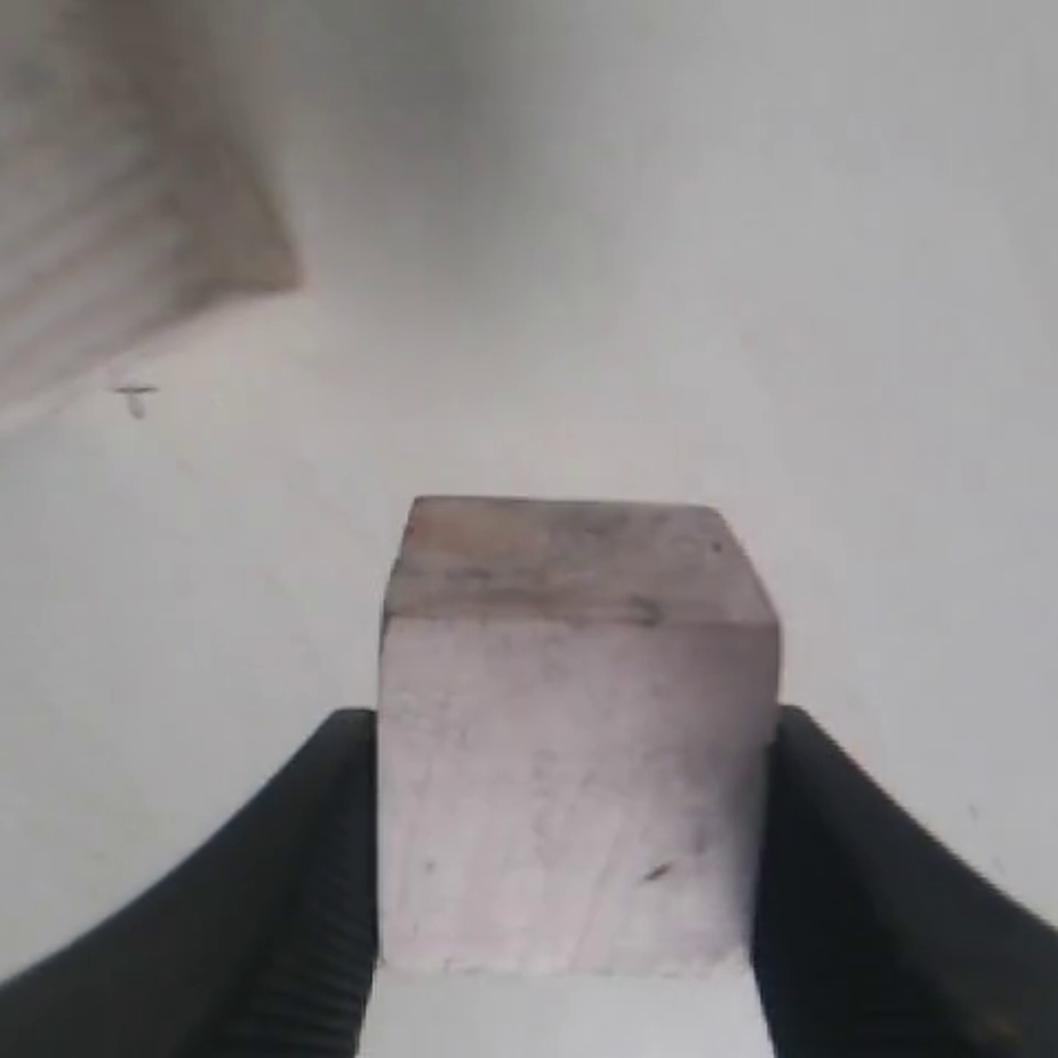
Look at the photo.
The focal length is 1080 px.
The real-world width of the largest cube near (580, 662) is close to 3 cm.
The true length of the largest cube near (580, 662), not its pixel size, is 5 cm.
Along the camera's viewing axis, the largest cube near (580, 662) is 9 cm out.
